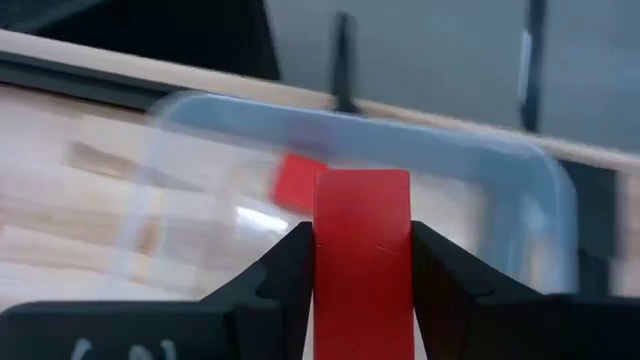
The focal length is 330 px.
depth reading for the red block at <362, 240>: 4 inches.
